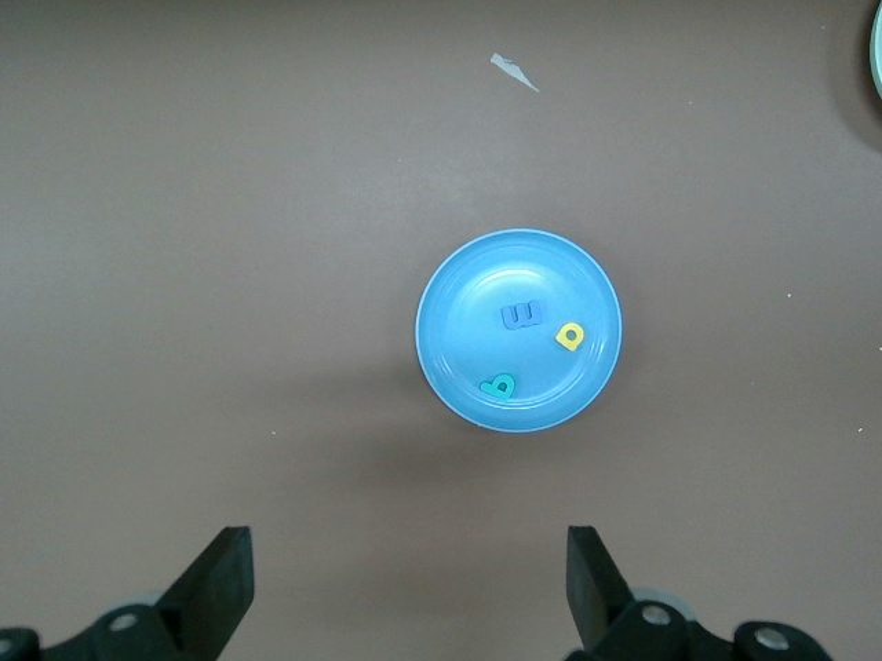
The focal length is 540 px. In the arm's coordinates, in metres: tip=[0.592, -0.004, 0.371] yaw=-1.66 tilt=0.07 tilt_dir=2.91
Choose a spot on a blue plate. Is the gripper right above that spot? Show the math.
Blue plate: pixel (469, 289)
Going straight down, the gripper lands at: (438, 341)
Offset right in the picture ≈ 0.031 m
Offset up in the picture ≈ 0.050 m
Picture right, in the arm's axes = (cos(yaw), sin(yaw)) = (cos(-1.66), sin(-1.66)) = (-0.089, -0.996)
Picture up, in the arm's axes = (-sin(yaw), cos(yaw)) = (0.996, -0.089)
Move = offset right * picture right + offset up * picture up = 0.031 * (-0.089, -0.996) + 0.050 * (0.996, -0.089) = (0.047, -0.035) m
New position = tip + move = (0.592, -0.004) + (0.047, -0.035) = (0.639, -0.039) m
Distance to move = sqrt(0.047^2 + (-0.035)^2) = 0.059 m
Lined up (within 0.02 m)? 0.059 >= 0.02, so no
